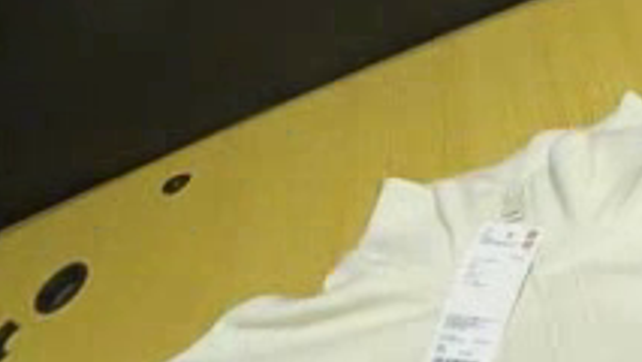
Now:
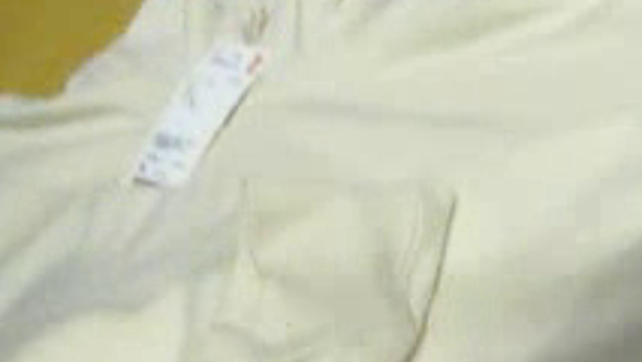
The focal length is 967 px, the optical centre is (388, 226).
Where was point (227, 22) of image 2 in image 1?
[483, 205]
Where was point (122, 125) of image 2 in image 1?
[405, 312]
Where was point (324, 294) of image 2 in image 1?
out of view
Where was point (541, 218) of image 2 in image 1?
out of view
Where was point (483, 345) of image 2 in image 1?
out of view
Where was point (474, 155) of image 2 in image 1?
out of view
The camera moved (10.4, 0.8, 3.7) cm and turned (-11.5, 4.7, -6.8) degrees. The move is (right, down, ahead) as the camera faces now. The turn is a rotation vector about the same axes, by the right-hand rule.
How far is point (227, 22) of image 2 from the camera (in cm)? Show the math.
Same point in image 1: (483, 205)
Lens distortion: too large to triangulate
Depth by eye ≈ 49.8 cm
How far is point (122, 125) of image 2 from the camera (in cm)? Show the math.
Same point in image 1: (405, 312)
Lens distortion: too large to triangulate
Depth by eye ≈ 47.6 cm
